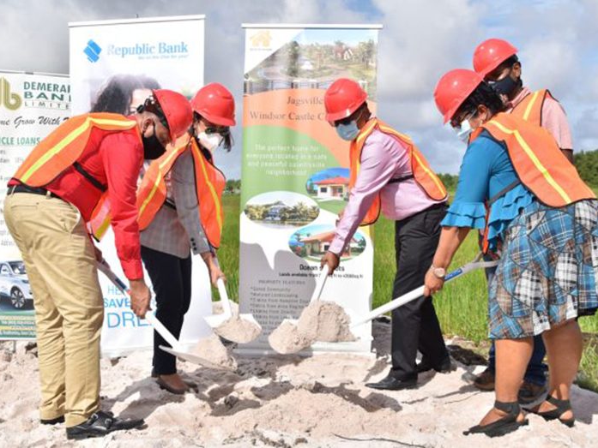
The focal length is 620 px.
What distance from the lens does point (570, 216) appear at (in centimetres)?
272

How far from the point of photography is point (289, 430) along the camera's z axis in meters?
2.98

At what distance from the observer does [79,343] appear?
287 cm

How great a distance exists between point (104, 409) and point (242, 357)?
1244 millimetres

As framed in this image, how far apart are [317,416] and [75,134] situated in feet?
5.84

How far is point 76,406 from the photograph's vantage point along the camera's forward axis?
9.53 ft

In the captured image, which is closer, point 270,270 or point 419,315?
point 419,315

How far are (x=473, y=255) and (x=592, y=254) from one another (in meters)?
6.51

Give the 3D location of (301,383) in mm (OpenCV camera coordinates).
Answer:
(16, 977, 3817)

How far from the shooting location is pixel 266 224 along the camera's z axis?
14.7 ft

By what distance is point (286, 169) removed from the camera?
4445mm

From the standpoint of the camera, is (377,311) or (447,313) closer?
(377,311)

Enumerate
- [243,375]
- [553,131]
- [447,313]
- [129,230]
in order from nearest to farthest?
[129,230], [553,131], [243,375], [447,313]

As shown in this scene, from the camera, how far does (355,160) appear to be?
3662 mm

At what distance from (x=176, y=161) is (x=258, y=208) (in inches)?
43.6

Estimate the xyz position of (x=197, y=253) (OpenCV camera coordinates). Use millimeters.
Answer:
(-584, 173, 3588)

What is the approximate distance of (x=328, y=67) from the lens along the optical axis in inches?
170

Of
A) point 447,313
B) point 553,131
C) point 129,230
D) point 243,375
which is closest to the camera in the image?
point 129,230

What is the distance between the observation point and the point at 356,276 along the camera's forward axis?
4.46m

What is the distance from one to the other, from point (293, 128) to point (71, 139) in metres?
1.90

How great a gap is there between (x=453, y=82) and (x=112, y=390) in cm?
263

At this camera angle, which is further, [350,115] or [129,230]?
[350,115]

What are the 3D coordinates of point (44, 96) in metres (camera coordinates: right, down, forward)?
(-1.86, -0.93, 4.53)
